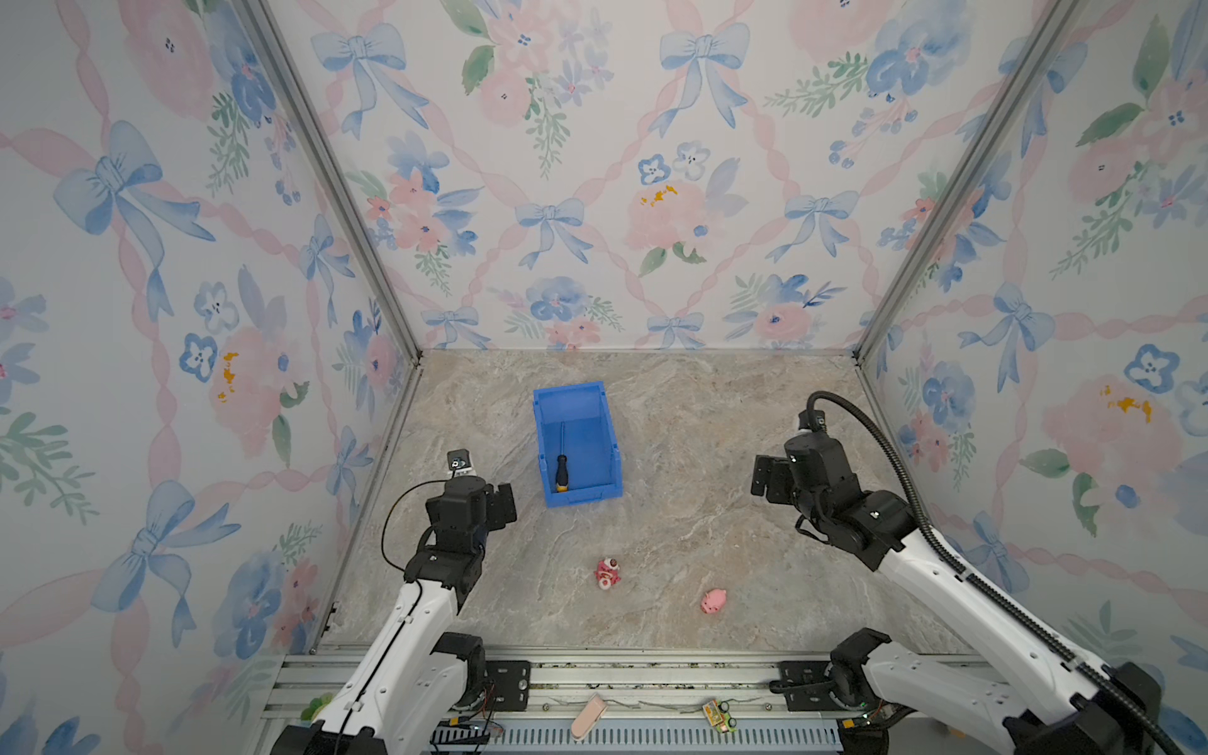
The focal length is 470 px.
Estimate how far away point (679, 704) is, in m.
0.75
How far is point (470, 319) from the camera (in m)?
1.19
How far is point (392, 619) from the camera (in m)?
0.53
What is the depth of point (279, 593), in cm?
76.4
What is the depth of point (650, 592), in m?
0.85
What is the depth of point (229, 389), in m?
0.65
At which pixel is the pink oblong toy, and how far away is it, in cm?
(593, 713), 71.1 cm
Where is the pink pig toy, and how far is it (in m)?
(713, 601), 0.823 m
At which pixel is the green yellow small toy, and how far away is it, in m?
(715, 711), 0.712 m
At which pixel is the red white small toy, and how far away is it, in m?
(607, 574), 0.829 m
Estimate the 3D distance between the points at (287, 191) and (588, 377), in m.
0.69
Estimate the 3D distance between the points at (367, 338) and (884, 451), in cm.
102.8
